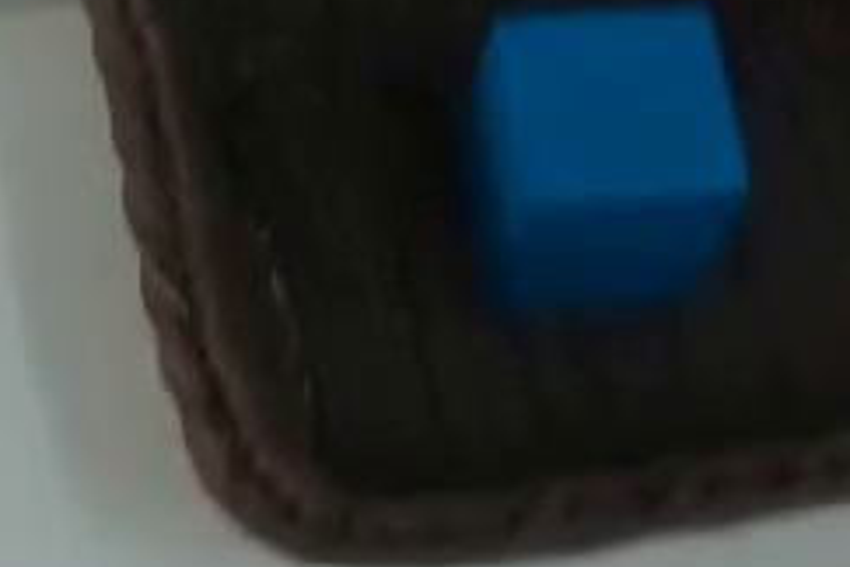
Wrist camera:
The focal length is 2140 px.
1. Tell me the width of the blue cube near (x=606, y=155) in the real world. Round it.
6cm
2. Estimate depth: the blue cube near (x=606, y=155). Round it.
46cm
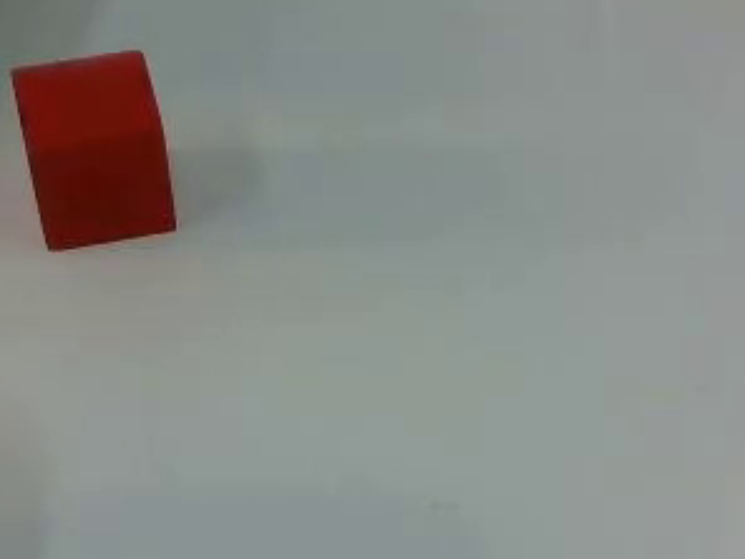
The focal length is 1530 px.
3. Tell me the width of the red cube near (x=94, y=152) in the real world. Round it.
5cm
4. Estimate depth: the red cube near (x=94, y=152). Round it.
53cm
